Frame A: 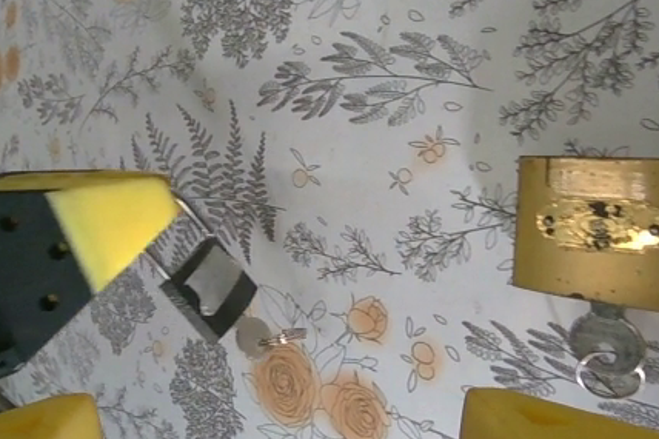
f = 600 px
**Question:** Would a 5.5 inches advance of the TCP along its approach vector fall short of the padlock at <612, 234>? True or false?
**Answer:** False.

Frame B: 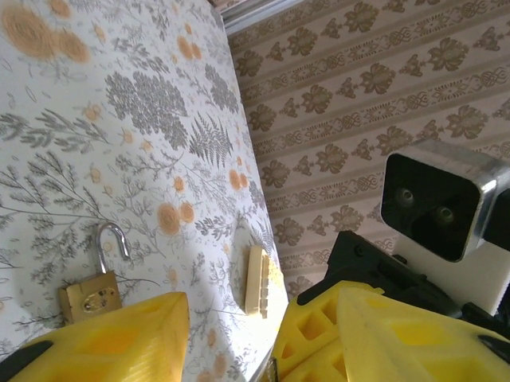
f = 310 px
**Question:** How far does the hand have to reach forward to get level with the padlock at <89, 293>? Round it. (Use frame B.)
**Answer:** 4 inches.

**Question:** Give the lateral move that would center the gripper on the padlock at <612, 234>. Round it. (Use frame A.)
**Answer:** 3 inches right.

